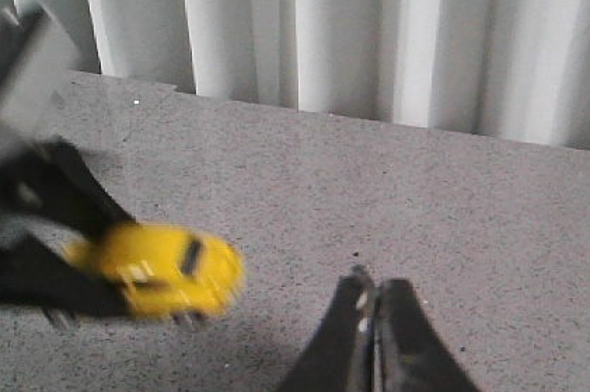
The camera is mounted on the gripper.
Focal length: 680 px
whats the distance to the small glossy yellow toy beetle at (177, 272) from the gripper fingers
approx 25.3 centimetres
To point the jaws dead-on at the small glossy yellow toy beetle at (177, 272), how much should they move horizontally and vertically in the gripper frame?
left: 9.8 centimetres, then down: 11.4 centimetres
